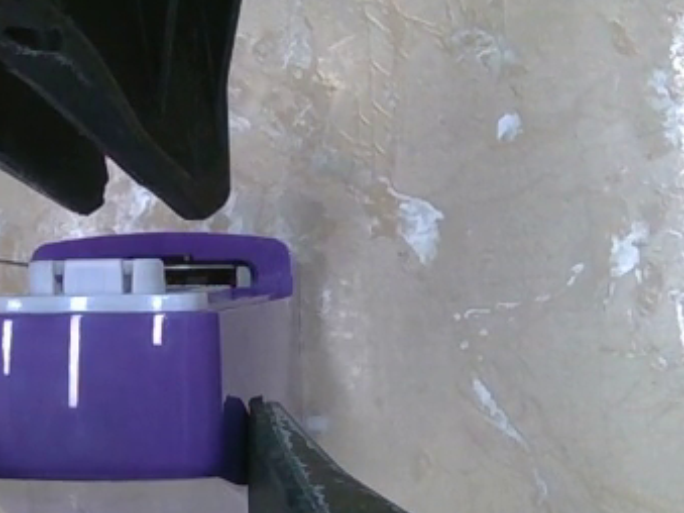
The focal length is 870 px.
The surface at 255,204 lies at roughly 333 mm from the camera.
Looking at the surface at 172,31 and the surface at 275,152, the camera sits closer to the surface at 172,31.
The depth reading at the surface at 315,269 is 327 mm.
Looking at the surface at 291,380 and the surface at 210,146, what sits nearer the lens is the surface at 210,146.
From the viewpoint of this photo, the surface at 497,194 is 328 mm away.
